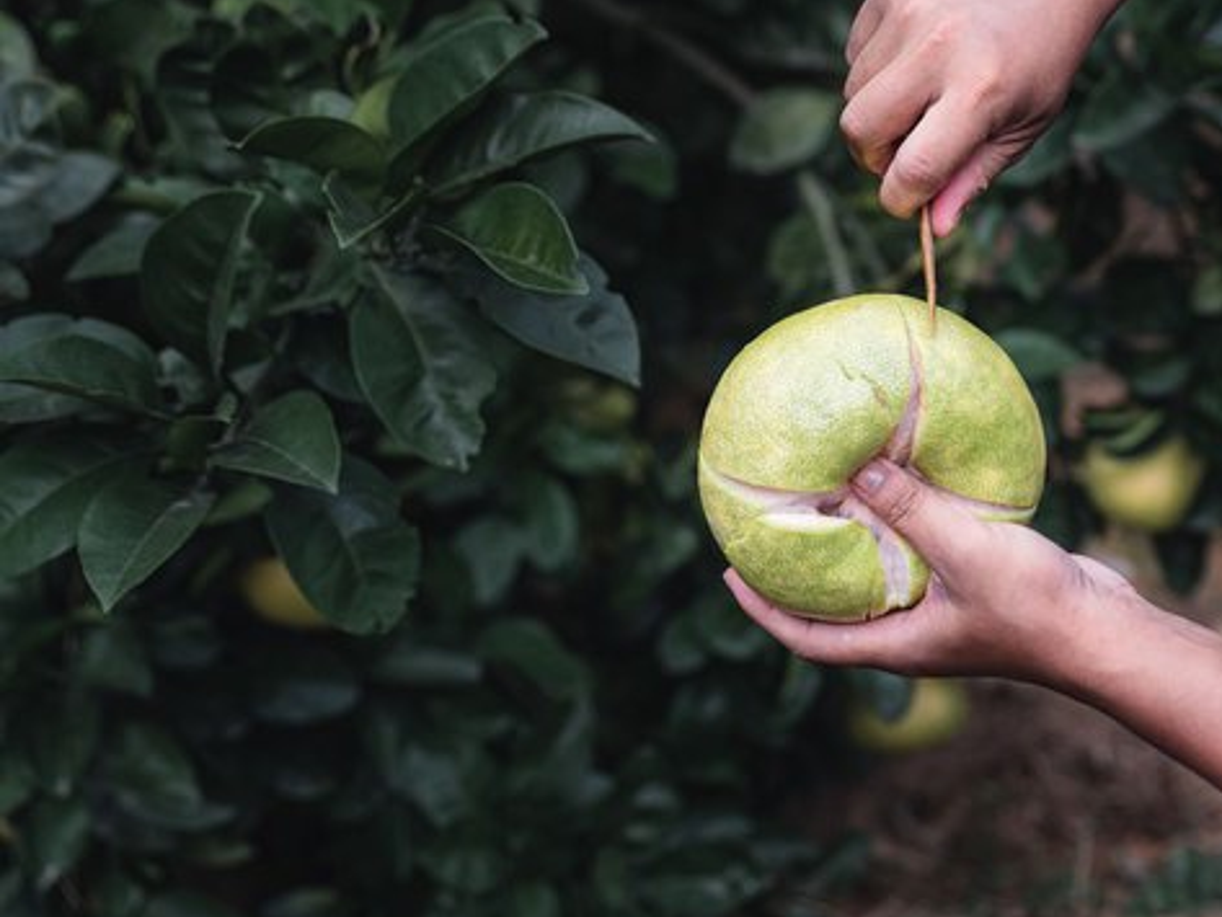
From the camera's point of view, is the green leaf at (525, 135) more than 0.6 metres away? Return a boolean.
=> True
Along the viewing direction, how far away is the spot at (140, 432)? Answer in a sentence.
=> Relative to the camera, the spot at (140, 432) sits at a depth of 1.24 metres.
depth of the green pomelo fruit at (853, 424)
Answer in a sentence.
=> Looking through the camera, the green pomelo fruit at (853, 424) is about 1.09 metres away.
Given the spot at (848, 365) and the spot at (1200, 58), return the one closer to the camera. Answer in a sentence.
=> Looking at the spot at (848, 365) and the spot at (1200, 58), the camera sits closer to the spot at (848, 365).
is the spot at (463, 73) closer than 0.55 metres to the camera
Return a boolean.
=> False
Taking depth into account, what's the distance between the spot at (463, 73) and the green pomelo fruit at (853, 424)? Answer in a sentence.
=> The distance from the spot at (463, 73) to the green pomelo fruit at (853, 424) is 0.27 metres.
